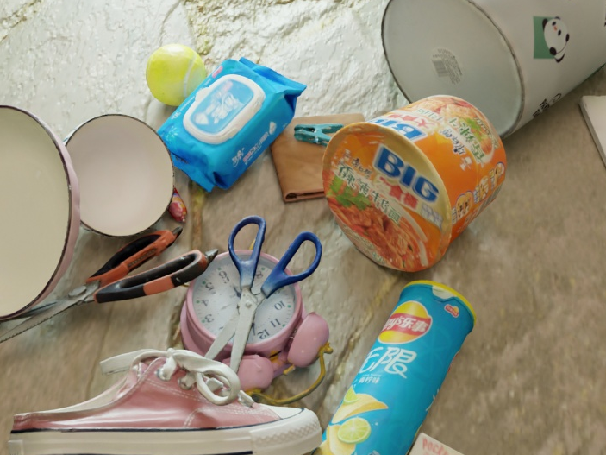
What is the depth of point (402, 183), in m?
0.69
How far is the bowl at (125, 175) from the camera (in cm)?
77.0
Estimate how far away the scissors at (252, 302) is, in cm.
67.9
